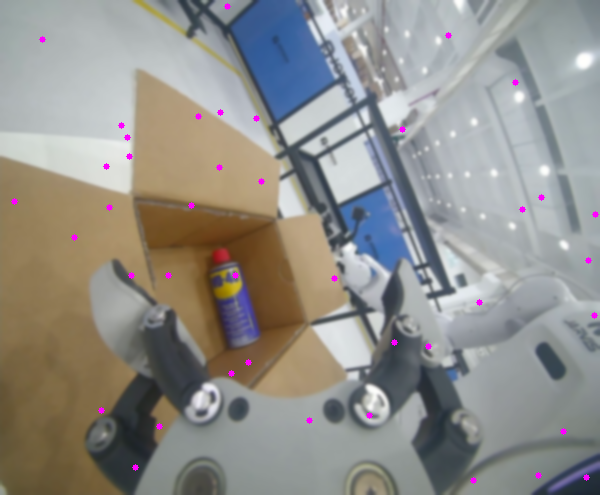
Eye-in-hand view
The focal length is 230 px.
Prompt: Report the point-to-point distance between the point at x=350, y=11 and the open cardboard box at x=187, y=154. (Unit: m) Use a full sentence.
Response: The distance from the point at x=350, y=11 to the open cardboard box at x=187, y=154 is 5.40 meters.

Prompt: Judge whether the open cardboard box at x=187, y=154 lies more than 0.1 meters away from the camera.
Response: yes

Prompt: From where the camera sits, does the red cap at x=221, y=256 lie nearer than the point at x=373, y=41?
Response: yes

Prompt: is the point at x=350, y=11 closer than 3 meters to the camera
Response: no

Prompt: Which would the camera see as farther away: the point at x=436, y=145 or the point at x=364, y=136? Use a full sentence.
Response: Given the point at x=436, y=145 and the point at x=364, y=136, the farther one from the lens is the point at x=436, y=145.

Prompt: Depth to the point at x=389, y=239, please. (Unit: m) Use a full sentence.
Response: The distance from the camera to the point at x=389, y=239 is 2.80 meters.

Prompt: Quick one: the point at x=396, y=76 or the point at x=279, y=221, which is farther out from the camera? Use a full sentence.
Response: Of the point at x=279, y=221 and the point at x=396, y=76, the more remote from the camera is the point at x=396, y=76.

